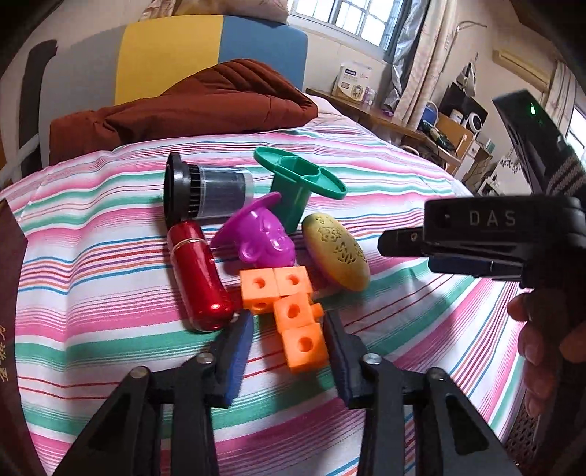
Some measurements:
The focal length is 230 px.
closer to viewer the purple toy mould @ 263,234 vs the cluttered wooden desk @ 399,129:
purple toy mould
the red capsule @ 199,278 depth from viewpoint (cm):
11.1
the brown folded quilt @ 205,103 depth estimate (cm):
26.5
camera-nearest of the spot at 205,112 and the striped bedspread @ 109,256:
striped bedspread @ 109,256
